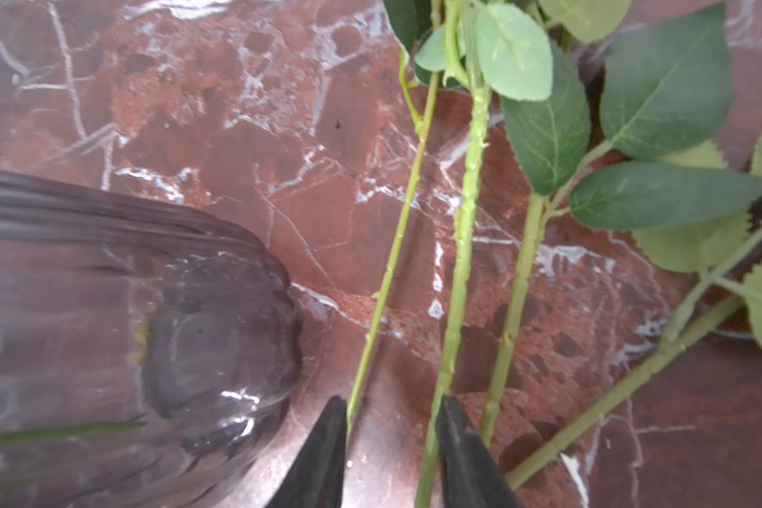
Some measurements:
Moving straight along its axis, the tool tip reaches the level of the thin green stem at x=730, y=305 after 1.4 cm.
With respect to the gripper tips, the lateral displacement of the thin green stem at x=730, y=305 is 10.7 cm right.
For the jaws to point directly at the thin green stem at x=730, y=305, the camera frame direction is up.
